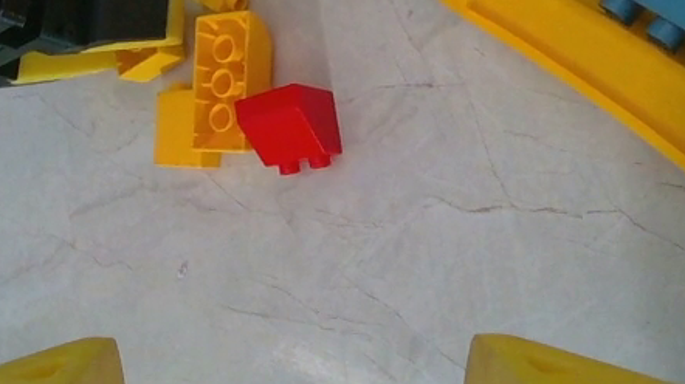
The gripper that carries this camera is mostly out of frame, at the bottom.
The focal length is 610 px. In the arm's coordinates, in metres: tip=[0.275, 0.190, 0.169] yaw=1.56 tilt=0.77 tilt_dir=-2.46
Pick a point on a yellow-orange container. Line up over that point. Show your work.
Yellow-orange container: pixel (569, 28)
Spot straight below the gripper: (515, 270)
Offset right in the image ≈ 0.028 m
Offset up in the image ≈ 0.077 m
Image right, in the arm's axes = (cos(yaw), sin(yaw)) = (cos(1.56), sin(1.56)) = (0.011, 1.000)
Image up, in the arm's axes = (-sin(yaw), cos(yaw)) = (-1.000, 0.011)
Move = offset right · image right + offset up · image up = 0.028 · (0.011, 1.000) + 0.077 · (-1.000, 0.011) = (-0.077, 0.029) m
New position = tip + move = (0.275, 0.190) + (-0.077, 0.029) = (0.198, 0.219) m
Length of the move = √((-0.077)² + 0.029²) = 0.082 m
Lined up before the move (within 0.02 m)? 0.082 ≥ 0.02, so no
